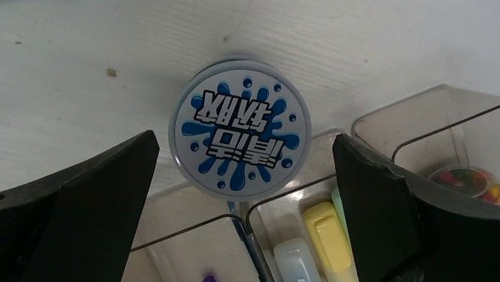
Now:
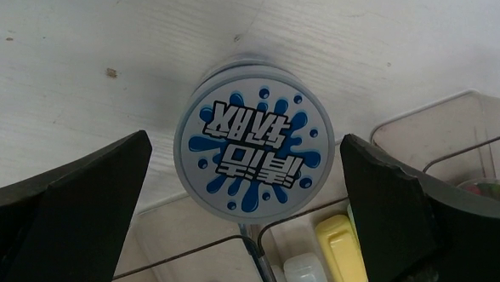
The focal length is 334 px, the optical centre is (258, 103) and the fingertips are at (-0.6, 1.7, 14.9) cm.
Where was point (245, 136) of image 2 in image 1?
[232, 121]
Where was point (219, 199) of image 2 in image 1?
[210, 179]
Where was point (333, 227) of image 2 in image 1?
[319, 212]
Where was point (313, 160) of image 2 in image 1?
[292, 142]
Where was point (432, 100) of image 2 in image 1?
[407, 93]
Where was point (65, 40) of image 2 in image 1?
[69, 43]
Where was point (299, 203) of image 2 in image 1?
[282, 181]
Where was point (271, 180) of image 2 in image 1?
[256, 160]
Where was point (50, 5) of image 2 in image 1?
[56, 12]
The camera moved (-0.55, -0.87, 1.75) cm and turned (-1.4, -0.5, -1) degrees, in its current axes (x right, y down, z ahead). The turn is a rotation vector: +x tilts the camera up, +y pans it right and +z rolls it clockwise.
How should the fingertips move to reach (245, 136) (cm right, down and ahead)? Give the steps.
Same point in image 1: (232, 121)
Lens distortion: small
Corrected for the turn = (232, 121) rotated by (1.4, 0.5, 1) degrees = (235, 112)
Shift in y = 112 - 136 = -24 px
Pixels from centre = 112 - 103 = 9 px
Depth = (focal length * move down - pixels from centre * move ahead) / shift = (334 * (-0.87) - 9 * 1.75) / (-24) = (-290.58 - 15.75) / (-24) = -306.33 / (-24) = 12.8 cm
Right of the camera = (x - centre x) * depth / focal length = (245 - 258) * 12.8 / 334 = -0.5 cm
Down from the camera = (y - centre y) * depth / focal length = (136 - 103) * 12.8 / 334 = 1.3 cm
From the fingertips = (right, down, depth) - fingertips = (-0.5, 1.3, 12.8) - (-0.6, 1.7, 14.9) = (0.1, -0.4, -2.1) cm
Is that point where the fingertips would close? no
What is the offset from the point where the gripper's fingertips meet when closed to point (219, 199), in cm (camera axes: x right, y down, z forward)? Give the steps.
Same point in image 1: (210, 179)
Lens distortion: small
Corrected for the turn = (210, 179) rotated by (1.4, 0.5, 1) degrees = (212, 170)
Shift in y = 170 - 199 = -29 px
Pixels from centre = 170 - 103 = 67 px
Depth = (focal length * move down - pixels from centre * move ahead) / shift = (334 * (-0.87) - 67 * 1.75) / (-29) = (-290.58 - 117.25) / (-29) = -407.83 / (-29) = 14.1 cm
Right of the camera = (x - centre x) * depth / focal length = (219 - 258) * 14.1 / 334 = -1.6 cm
Down from the camera = (y - centre y) * depth / focal length = (199 - 103) * 14.1 / 334 = 4.1 cm
From the fingertips = (right, down, depth) - fingertips = (-1.6, 4.1, 14.1) - (-0.6, 1.7, 14.9) = (-1.0, 2.4, -0.8) cm
Is that point where the fingertips would close? yes
